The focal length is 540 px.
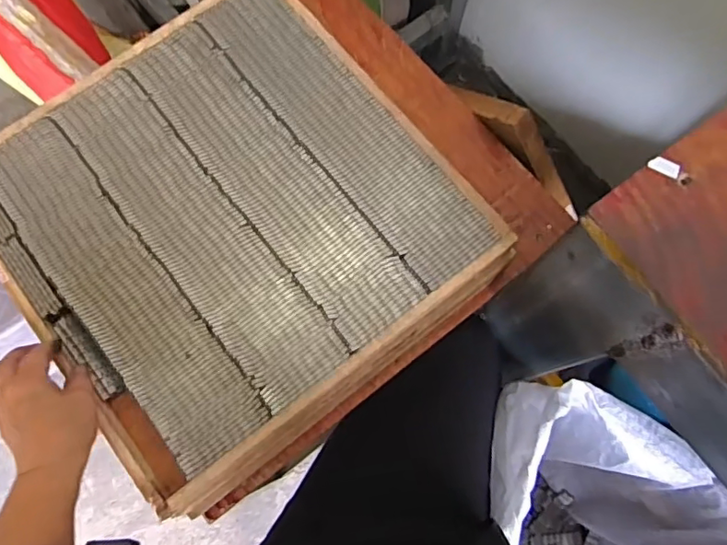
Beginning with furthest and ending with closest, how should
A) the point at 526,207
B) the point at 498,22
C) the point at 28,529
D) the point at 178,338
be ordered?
the point at 498,22, the point at 526,207, the point at 178,338, the point at 28,529

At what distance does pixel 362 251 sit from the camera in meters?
0.508

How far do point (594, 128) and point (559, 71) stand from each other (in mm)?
128

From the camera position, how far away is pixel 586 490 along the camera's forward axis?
0.841 m

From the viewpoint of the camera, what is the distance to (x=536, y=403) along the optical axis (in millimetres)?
633

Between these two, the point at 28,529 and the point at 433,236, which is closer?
the point at 28,529

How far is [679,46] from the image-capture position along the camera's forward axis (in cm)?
80.7

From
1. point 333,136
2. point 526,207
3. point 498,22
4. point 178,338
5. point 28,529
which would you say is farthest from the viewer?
point 498,22

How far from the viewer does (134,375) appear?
466 mm

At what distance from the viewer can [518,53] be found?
1.153m

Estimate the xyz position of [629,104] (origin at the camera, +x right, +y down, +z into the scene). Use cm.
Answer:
(45.1, -28.2, 96.1)

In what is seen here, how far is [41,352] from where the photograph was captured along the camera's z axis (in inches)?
17.15

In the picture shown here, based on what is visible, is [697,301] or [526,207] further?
[526,207]

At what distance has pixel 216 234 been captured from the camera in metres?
0.510

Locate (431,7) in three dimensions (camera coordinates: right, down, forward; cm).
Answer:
(13.6, -53.2, 114.7)

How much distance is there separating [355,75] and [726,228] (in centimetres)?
35.6

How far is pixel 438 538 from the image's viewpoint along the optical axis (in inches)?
16.58

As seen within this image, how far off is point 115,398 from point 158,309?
8.8cm

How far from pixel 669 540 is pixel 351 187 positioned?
628mm

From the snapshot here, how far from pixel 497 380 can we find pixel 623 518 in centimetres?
34.9

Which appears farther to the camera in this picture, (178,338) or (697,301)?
(178,338)

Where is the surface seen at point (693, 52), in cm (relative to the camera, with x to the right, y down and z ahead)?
(45.2, -29.9, 78.6)

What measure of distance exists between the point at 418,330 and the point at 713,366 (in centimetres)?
24.3
